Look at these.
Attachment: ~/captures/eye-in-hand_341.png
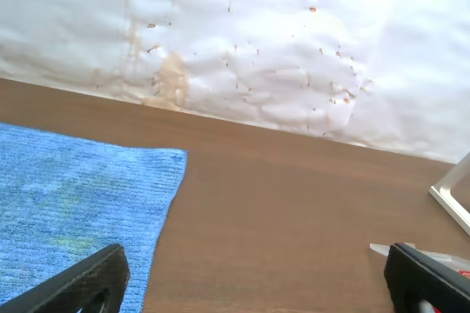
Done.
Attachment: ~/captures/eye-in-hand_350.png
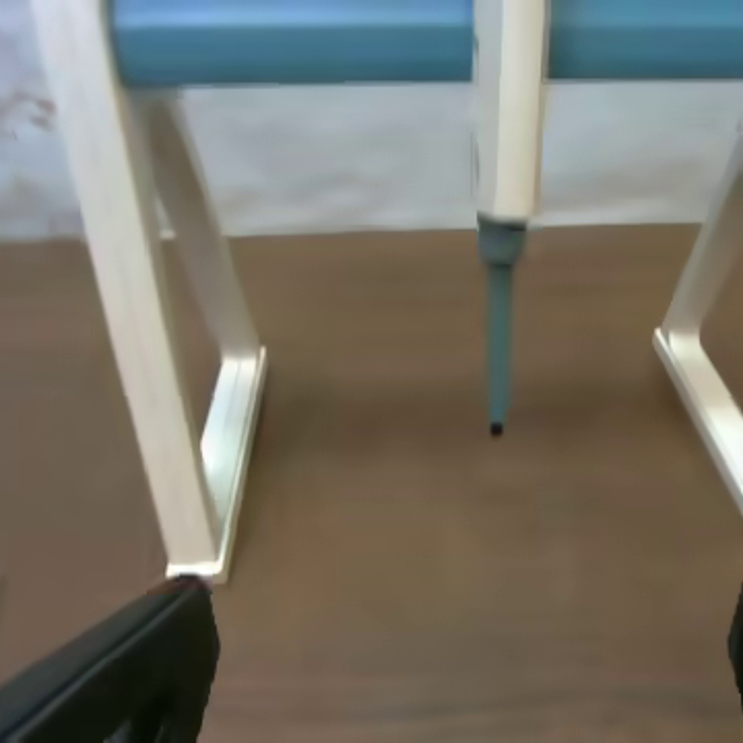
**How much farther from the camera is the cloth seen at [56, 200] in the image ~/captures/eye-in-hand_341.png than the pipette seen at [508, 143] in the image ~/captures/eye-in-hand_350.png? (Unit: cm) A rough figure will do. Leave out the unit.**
9

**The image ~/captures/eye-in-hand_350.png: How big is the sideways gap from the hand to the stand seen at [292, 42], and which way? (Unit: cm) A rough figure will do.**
left: 7

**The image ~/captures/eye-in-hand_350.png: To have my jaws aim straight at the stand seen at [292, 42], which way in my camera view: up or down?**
up

